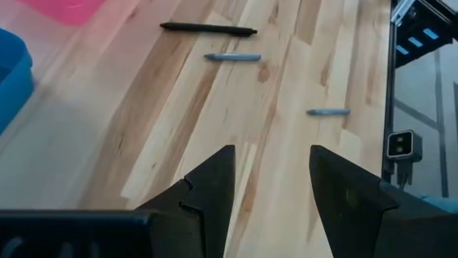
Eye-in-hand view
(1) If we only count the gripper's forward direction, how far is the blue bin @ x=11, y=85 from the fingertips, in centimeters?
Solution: 11.2 centimeters.
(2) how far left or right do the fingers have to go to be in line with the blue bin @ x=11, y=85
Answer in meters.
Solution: Left: 0.208 meters.
